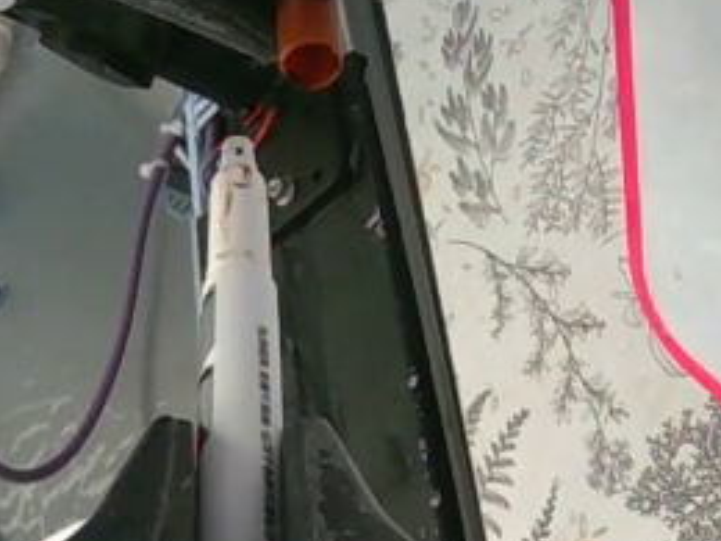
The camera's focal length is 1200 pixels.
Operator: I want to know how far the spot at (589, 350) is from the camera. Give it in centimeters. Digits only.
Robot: 40.4
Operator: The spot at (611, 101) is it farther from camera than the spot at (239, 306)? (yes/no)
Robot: Yes
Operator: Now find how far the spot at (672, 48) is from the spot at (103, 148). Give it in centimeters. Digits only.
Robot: 50.5
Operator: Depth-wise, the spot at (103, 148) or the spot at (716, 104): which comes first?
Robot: spot at (716, 104)
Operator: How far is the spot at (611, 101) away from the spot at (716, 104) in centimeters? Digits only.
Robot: 15.3
